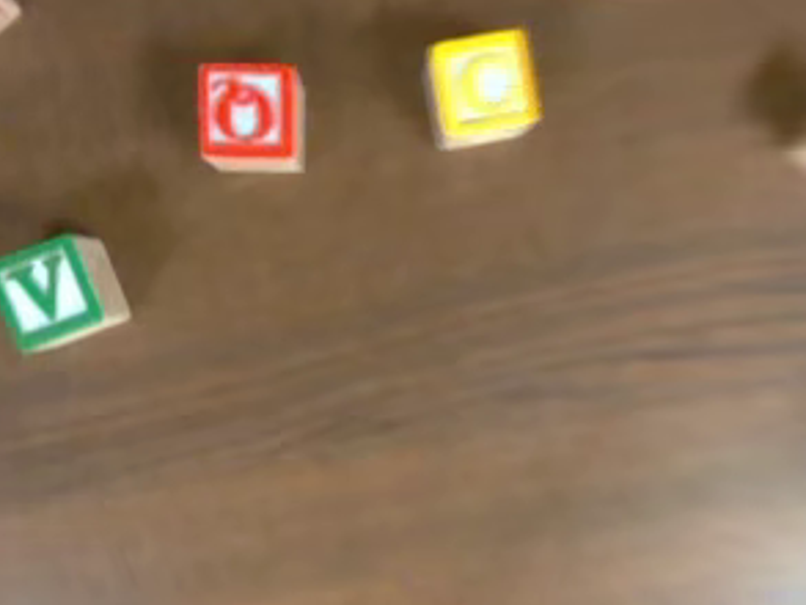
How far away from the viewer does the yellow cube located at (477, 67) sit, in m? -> 0.30 m, roughly.
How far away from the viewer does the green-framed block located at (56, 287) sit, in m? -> 0.30 m, roughly.
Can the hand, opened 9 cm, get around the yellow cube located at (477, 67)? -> yep
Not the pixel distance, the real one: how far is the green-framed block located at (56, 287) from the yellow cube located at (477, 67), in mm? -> The distance is about 162 mm.
